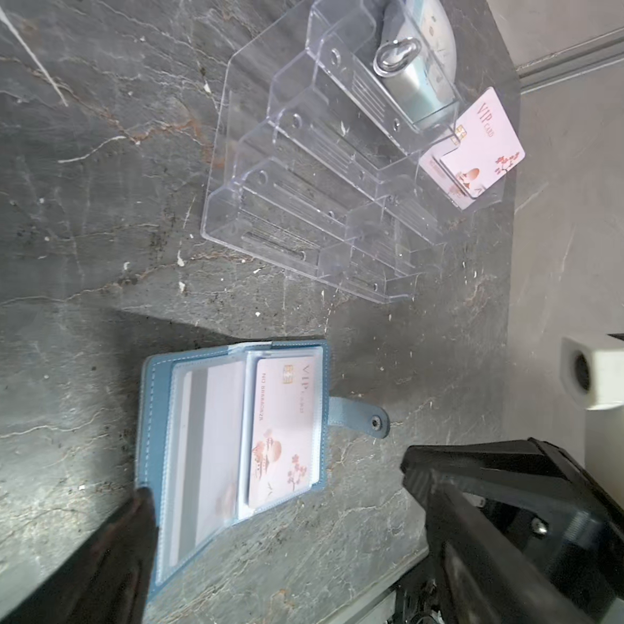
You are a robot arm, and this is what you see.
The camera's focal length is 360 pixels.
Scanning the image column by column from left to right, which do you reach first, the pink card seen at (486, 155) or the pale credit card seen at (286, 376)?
the pale credit card

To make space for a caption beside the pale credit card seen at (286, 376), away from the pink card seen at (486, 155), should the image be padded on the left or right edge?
left

